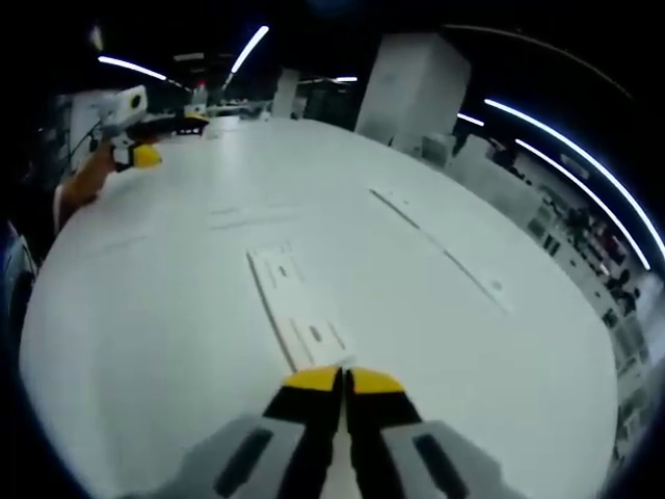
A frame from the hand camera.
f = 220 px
**Question:** Could you estimate how far the surface at (309, 208) is from the camera? Use a full sentence.
**Answer:** From the lens, the surface at (309, 208) is about 0.263 m away.

**Question:** Depth of the surface at (319, 134) from the viewer? Tell me briefly.
**Answer:** The surface at (319, 134) is at a depth of 0.804 m.

**Question:** Give the 3D distance separating the surface at (309, 208) and the surface at (193, 227). Use a full sentence.
**Answer:** A string stretched from the surface at (309, 208) to the surface at (193, 227) would measure 0.140 m.

**Question:** Is the surface at (407, 186) at less than 0.2 m from the camera? Write 1 for yes and 0 for no.
**Answer:** 0

